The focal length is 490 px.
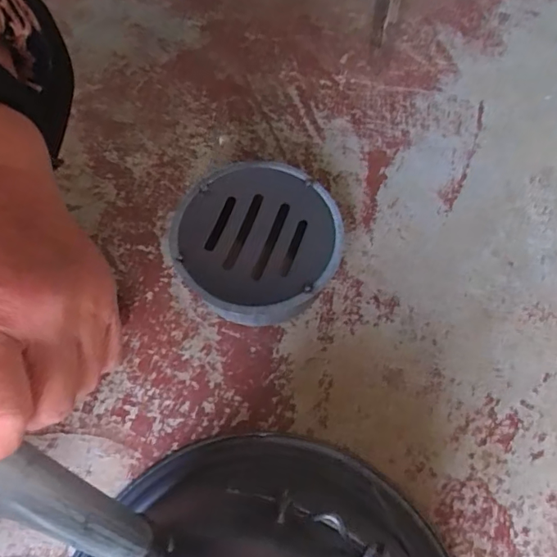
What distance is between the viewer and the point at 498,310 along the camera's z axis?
2.001ft

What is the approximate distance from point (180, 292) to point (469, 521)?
423 mm

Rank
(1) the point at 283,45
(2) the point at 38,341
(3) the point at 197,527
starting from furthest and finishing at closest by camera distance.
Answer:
(1) the point at 283,45 > (3) the point at 197,527 > (2) the point at 38,341

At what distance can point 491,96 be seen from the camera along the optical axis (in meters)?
0.768

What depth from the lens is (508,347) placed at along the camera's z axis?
59.1cm

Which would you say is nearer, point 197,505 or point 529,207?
point 197,505

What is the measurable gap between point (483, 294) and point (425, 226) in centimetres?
11.8

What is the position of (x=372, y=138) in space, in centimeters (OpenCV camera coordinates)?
(14.1, -21.1, 74.0)

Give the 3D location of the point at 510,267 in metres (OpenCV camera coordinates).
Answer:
(0.299, -0.014, 0.635)

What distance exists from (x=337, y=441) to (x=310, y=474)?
1.84 inches

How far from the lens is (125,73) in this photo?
81.4cm

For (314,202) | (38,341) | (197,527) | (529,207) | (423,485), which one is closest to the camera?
(38,341)

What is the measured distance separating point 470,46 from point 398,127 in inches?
8.40

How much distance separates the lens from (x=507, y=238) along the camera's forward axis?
0.656 metres

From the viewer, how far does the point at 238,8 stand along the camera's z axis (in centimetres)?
89.2

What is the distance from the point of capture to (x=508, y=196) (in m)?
0.680

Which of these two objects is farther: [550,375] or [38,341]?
[550,375]

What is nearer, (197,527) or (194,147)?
(197,527)

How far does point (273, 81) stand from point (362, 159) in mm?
219

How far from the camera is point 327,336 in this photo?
0.606 meters

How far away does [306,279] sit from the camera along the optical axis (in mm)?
554

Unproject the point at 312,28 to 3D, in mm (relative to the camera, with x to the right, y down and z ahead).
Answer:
(60, -441, 867)

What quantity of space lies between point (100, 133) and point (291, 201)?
354mm
